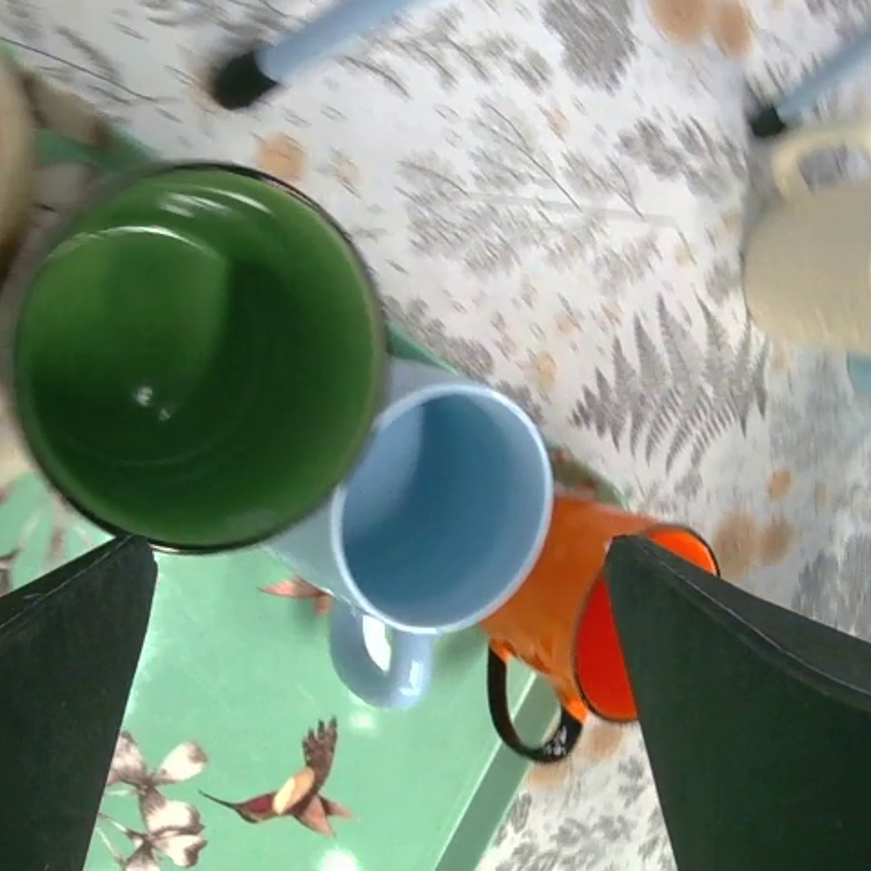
Input: Suppose the robot spins its wrist half a turn around the camera's viewing axis. Would the handle at (394, 688) then appear right or left of the orange mug at (548, 626)?
Output: Right
Input: Copying the photo's arrangement of the handle at (394, 688) and the orange mug at (548, 626) onto a shelf, which side would the handle at (394, 688) occupy, right or left?
Output: Left
